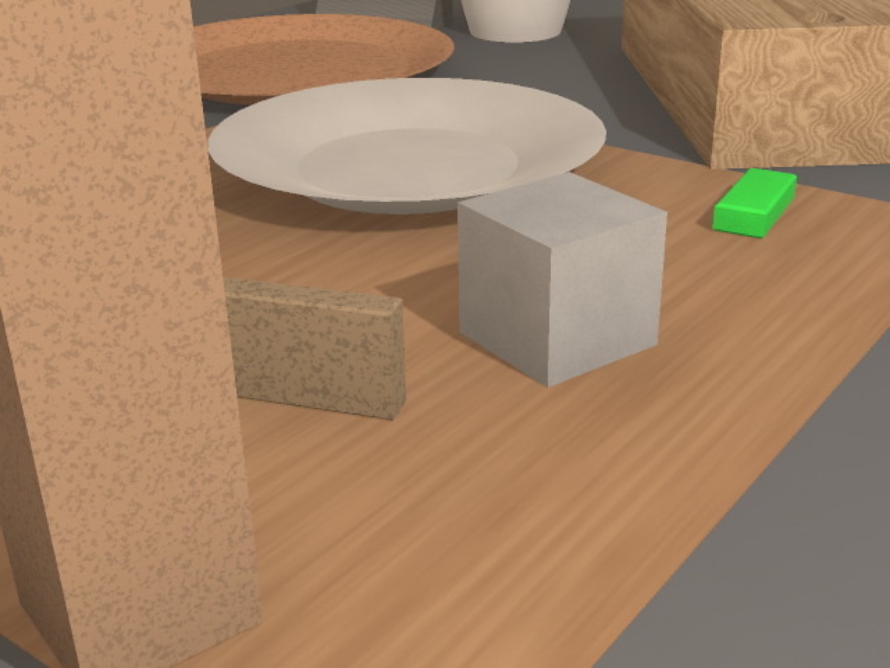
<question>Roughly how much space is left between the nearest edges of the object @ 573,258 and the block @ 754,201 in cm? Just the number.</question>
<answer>7.7</answer>
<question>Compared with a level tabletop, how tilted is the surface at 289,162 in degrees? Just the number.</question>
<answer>27</answer>
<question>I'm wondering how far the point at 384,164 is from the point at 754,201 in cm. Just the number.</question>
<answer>15.0</answer>
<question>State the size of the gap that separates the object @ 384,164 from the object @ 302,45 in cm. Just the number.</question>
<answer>0.7</answer>
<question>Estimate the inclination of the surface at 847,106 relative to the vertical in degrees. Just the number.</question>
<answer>0</answer>
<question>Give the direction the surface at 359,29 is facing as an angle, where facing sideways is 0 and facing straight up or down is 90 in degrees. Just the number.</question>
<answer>65</answer>
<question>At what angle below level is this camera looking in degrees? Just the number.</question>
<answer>28</answer>
